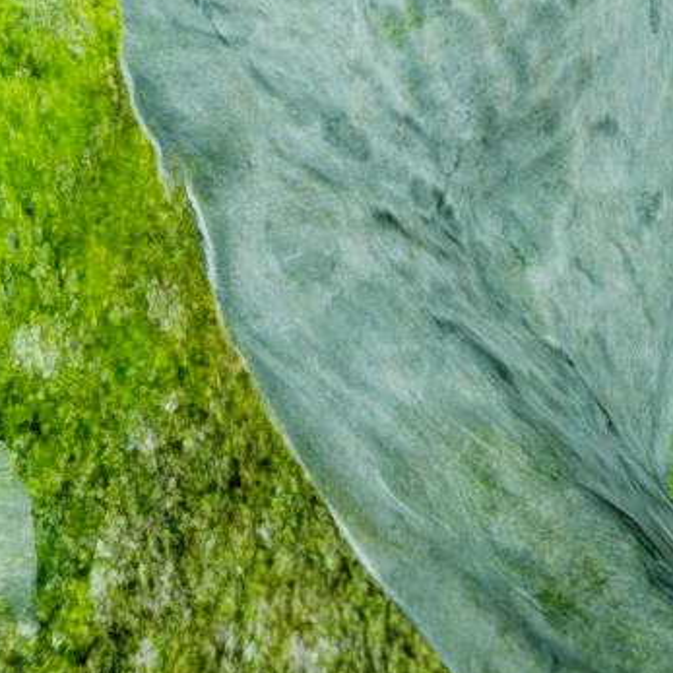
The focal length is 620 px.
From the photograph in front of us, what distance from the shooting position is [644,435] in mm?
2107

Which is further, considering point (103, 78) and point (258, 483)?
point (103, 78)

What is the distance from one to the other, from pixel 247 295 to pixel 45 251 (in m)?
0.45

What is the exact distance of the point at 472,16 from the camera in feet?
4.78

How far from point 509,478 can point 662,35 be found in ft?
6.36

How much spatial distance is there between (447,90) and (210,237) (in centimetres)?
85

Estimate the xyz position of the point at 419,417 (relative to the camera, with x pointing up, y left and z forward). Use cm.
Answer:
(-14, -15, 112)

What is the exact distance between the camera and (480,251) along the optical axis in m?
1.68

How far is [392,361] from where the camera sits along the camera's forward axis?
3.74ft

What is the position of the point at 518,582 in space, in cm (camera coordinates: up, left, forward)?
(-35, -27, 95)

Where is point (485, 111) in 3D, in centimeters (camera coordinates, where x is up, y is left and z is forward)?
(62, -41, 160)

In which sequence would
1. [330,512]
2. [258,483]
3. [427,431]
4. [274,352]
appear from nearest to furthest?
[330,512] → [258,483] → [274,352] → [427,431]

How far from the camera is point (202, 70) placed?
1158mm

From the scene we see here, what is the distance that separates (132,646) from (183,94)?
0.87 metres

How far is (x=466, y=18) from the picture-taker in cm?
146

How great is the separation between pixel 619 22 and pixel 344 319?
1.48 meters

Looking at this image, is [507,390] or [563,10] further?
[563,10]

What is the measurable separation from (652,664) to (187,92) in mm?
1140

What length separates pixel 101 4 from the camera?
1128 millimetres

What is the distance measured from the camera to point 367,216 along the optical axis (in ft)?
4.22

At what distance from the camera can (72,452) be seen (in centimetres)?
115

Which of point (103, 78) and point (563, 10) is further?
point (563, 10)

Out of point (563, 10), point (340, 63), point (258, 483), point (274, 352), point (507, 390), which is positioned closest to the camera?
point (258, 483)
